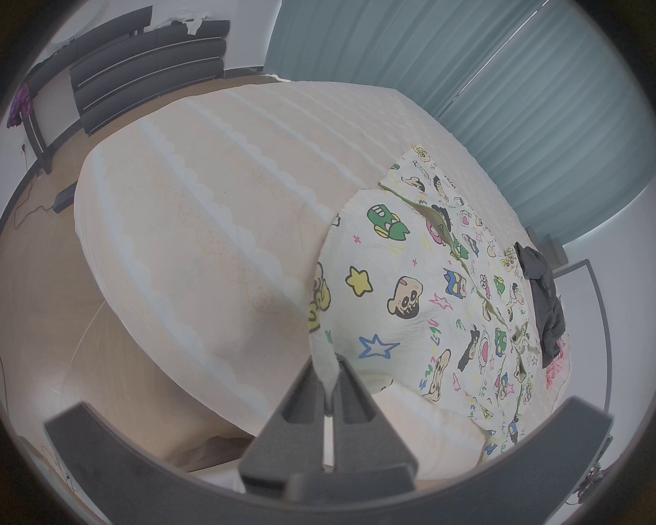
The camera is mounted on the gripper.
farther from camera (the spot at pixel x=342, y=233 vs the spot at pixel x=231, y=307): the spot at pixel x=342, y=233
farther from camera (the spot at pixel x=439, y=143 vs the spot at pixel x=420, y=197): the spot at pixel x=439, y=143
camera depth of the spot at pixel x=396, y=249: 6.4 in
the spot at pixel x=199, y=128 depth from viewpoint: 6.2 in
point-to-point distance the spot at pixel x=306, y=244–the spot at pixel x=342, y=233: 1.3 in
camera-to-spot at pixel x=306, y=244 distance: 5.9 in
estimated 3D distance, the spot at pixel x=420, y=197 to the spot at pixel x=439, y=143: 21.1 in
